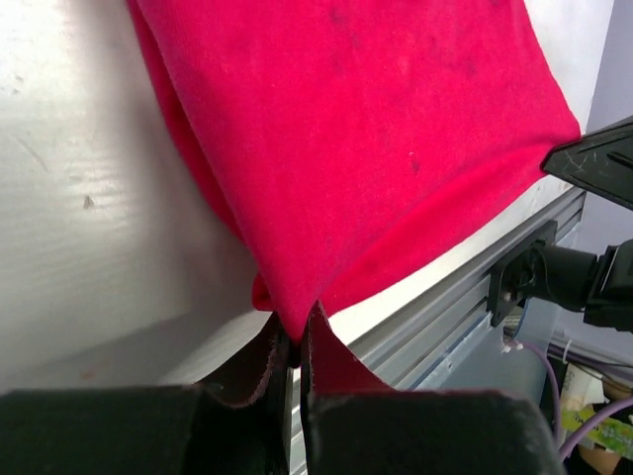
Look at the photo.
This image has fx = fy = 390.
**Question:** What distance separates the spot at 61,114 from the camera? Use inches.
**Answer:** 3.8 inches

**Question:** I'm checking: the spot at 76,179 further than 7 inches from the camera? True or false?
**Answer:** False

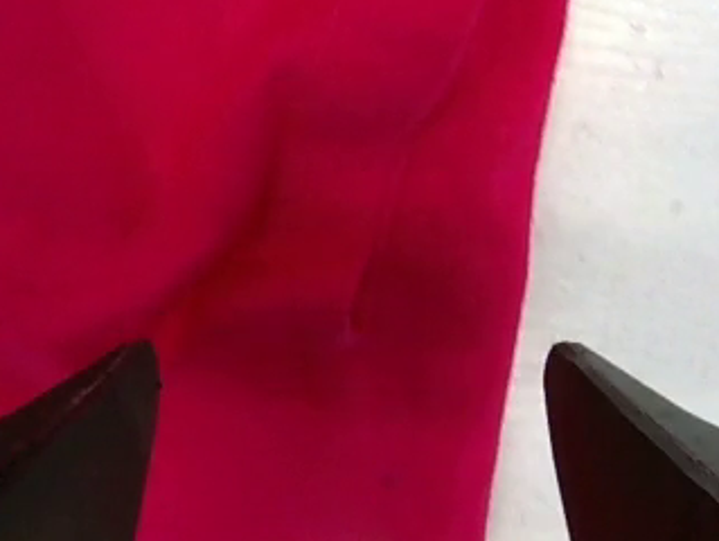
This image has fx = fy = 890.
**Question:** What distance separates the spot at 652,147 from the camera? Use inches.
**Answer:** 7.2 inches

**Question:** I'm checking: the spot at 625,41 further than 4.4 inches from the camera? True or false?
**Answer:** True

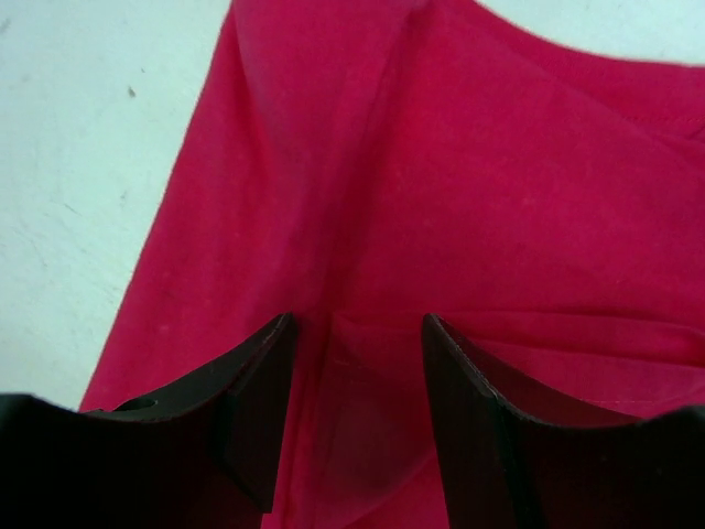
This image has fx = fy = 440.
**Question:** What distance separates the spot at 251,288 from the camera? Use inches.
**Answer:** 6.4 inches

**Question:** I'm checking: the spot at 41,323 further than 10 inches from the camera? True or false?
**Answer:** False

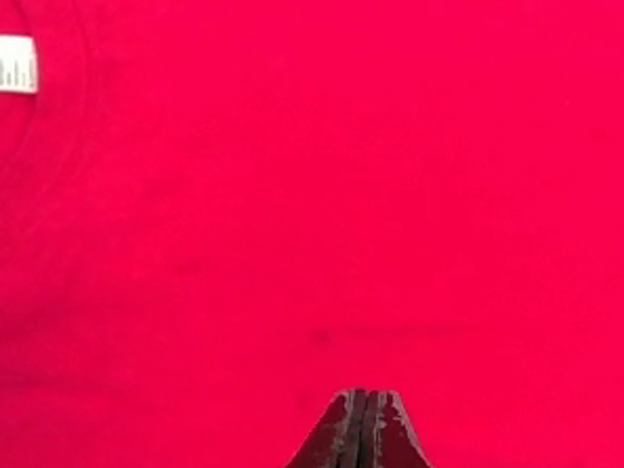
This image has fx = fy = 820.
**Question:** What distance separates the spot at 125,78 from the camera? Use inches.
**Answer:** 14.1 inches

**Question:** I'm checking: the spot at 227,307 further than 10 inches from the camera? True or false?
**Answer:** True

